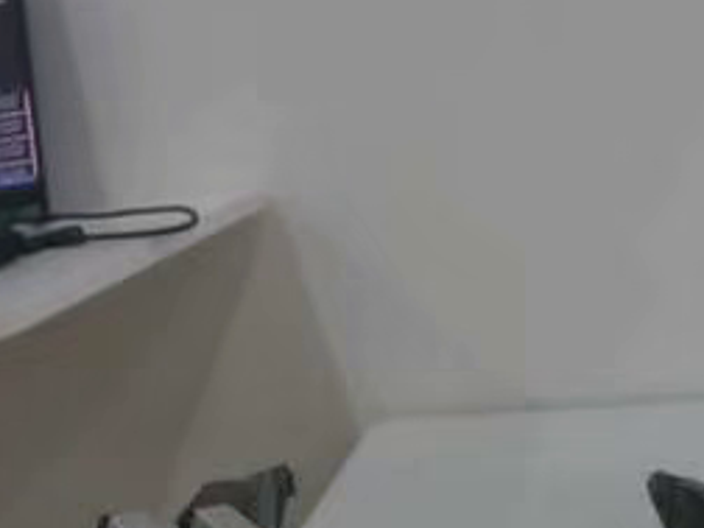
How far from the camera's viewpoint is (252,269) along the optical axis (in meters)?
0.801

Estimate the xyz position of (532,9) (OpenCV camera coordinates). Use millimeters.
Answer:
(136, -190, 678)

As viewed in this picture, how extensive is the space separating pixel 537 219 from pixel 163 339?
0.357 metres

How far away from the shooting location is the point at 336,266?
775 mm

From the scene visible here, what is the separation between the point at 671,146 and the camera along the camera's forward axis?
66.6 cm

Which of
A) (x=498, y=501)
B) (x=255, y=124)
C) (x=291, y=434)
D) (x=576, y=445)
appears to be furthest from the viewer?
(x=291, y=434)

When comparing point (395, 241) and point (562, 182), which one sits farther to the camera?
point (395, 241)

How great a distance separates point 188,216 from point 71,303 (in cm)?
13.8

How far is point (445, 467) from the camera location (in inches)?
26.72

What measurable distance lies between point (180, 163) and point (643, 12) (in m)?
0.398

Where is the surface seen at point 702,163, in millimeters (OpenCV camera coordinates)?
(261, -75, 661)

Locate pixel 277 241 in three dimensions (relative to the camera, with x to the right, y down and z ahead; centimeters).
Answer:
(-6.0, -1.9, 78.8)

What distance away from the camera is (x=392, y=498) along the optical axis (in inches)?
25.66

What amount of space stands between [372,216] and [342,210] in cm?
2.7

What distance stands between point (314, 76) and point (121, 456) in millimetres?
410

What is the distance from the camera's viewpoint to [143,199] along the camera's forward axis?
0.816m

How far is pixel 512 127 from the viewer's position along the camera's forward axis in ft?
2.302

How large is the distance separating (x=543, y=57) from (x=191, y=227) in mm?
290

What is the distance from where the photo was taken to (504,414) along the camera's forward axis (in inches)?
29.11

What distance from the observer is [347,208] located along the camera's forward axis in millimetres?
760

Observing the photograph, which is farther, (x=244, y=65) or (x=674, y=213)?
(x=244, y=65)

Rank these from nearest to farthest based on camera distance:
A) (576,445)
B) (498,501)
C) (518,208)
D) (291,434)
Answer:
(498,501) < (576,445) < (518,208) < (291,434)

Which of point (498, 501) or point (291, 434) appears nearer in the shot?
point (498, 501)
